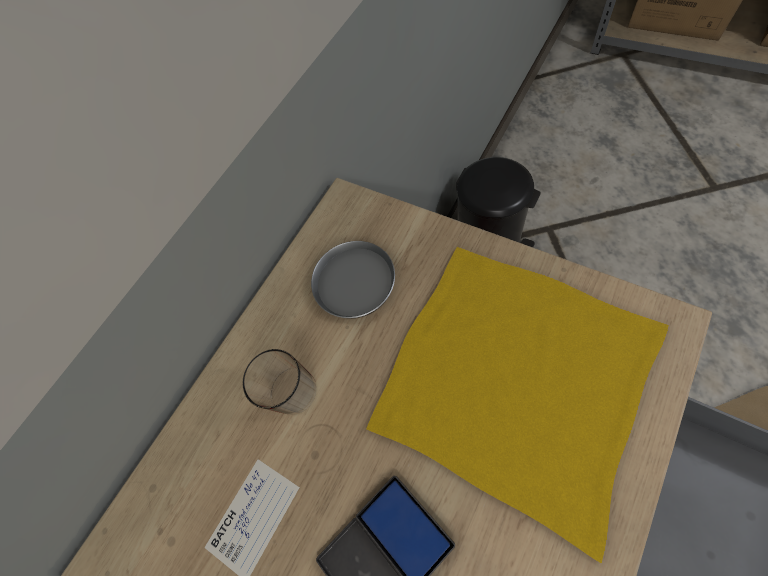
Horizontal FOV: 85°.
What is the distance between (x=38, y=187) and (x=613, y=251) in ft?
5.624

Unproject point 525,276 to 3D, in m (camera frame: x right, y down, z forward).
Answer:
(0.222, -0.018, 0.653)

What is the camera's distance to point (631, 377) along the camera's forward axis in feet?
1.864

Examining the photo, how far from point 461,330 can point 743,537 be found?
49.9 cm

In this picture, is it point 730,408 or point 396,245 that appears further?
point 730,408

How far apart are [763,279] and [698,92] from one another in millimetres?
926

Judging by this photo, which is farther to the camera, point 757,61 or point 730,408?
point 757,61

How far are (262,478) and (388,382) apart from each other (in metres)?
0.223

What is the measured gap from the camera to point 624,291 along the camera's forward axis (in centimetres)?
62.4

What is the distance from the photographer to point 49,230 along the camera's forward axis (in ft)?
1.356

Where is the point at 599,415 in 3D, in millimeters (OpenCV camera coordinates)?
(287, 170, 555)

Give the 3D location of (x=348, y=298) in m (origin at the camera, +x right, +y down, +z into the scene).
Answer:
(-0.059, 0.017, 0.688)

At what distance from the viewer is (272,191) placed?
2.244ft

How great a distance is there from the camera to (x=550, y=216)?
171.2 centimetres

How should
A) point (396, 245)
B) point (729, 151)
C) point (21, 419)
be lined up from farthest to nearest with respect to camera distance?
point (729, 151) → point (396, 245) → point (21, 419)

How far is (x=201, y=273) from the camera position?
0.616 metres

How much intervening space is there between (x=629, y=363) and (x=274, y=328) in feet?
1.752

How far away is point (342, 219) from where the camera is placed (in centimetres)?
76.1

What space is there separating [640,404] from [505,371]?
0.177m

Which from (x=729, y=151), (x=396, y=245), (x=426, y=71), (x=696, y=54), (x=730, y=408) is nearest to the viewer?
(x=396, y=245)

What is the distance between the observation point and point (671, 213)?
163.4 centimetres

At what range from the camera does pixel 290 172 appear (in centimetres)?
70.6

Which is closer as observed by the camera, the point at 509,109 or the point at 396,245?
the point at 396,245
